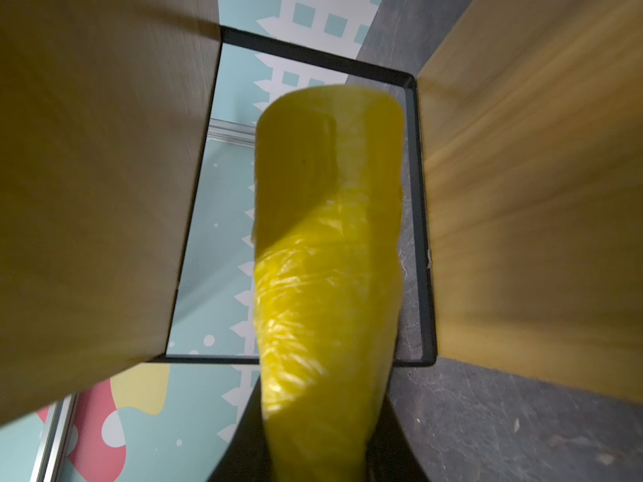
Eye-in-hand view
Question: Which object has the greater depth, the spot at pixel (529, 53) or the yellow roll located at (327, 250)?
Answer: The spot at pixel (529, 53)

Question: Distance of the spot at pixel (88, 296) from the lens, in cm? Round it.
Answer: 6 centimeters

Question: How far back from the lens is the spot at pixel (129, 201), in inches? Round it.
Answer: 3 inches

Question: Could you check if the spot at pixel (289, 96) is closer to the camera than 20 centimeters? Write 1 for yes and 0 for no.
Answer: 1

